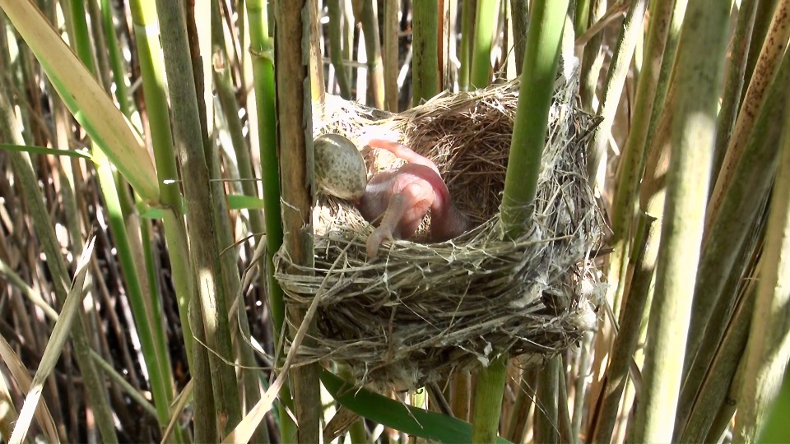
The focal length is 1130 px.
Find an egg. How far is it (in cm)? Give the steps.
Pixel: (339, 167)
Opposite edges: (322, 134), (355, 200)
Apparent size = √((355 - 322)² + (200 - 134)²) = 74 px
Physical size ≈ 1.7 cm
Depth = focal length · physical size / apparent size = 1130 · 1.7 / 74 = 26.0 cm
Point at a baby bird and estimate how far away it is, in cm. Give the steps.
Pixel: (408, 200)
Opposite edges: (370, 178), (462, 233)
Apparent size = √((462 - 370)² + (233 - 178)²) = 107 px
Physical size ≈ 2.6 cm
Depth = focal length · physical size / apparent size = 1130 · 2.6 / 107 = 27.5 cm
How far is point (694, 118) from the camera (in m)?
0.157
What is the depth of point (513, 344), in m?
0.216
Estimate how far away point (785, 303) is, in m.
0.175
